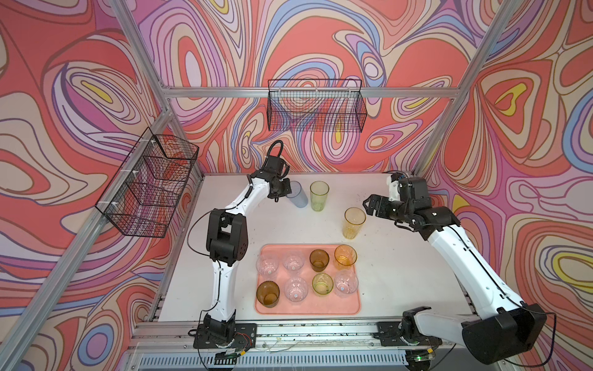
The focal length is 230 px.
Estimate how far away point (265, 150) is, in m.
1.161
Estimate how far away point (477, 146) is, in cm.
83.8
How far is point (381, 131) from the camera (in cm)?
107.8
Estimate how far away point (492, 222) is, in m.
0.776
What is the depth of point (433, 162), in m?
1.126
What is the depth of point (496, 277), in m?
0.432
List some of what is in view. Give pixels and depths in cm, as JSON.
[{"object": "short bright green cup", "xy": [322, 280], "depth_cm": 84.6}, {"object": "short yellow cup", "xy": [345, 256], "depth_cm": 91.7}, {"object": "clear cup", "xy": [346, 283], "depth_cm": 85.3}]
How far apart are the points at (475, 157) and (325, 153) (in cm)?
62.6
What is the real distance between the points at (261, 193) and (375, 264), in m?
0.557
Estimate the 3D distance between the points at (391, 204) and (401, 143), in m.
0.593
